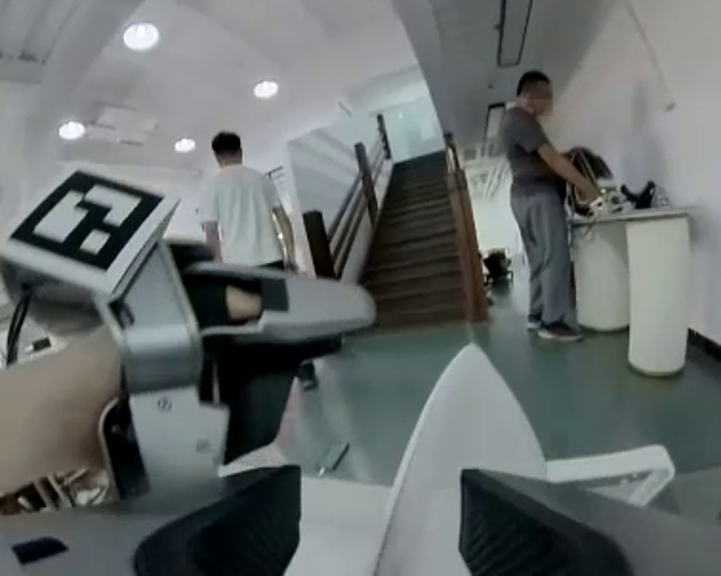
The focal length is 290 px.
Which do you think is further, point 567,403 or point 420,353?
point 420,353

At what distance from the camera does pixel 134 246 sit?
3.63 inches

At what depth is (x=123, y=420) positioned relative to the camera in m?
0.087

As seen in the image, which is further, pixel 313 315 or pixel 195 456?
pixel 313 315

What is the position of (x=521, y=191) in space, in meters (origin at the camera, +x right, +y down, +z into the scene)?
(0.979, -0.616, 1.611)

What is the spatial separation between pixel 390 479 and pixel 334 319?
95.5 cm

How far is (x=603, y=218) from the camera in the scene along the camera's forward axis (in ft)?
3.727

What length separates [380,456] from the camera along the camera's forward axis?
38.66 inches

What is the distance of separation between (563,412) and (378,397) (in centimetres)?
91.4

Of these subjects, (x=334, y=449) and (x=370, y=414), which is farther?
(x=370, y=414)

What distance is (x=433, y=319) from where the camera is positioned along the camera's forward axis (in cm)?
267.5

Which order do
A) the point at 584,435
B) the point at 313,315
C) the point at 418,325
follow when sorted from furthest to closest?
1. the point at 418,325
2. the point at 584,435
3. the point at 313,315

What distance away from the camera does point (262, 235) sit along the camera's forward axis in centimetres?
145.2

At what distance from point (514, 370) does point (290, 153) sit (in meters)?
2.720

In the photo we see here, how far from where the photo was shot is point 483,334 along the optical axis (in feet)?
6.724

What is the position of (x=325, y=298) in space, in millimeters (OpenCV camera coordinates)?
(-18, 5, 145)

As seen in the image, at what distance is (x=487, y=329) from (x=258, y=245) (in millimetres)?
1784

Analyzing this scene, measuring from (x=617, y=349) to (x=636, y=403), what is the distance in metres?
0.545

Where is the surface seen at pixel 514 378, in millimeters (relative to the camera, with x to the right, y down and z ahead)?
(785, 448, 1301)

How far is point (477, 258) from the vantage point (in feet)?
7.609

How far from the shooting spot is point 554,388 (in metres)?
1.106

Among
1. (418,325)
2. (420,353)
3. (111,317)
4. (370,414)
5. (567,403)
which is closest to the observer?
(111,317)

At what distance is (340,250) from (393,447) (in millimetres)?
2435
